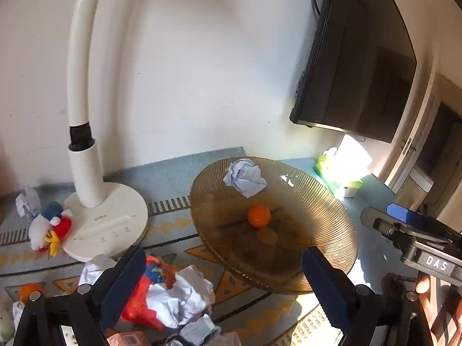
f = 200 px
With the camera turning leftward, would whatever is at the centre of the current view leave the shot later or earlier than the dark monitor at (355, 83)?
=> later
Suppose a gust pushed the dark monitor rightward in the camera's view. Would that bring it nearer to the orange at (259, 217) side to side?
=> no
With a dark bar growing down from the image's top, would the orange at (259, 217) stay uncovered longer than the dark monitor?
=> yes
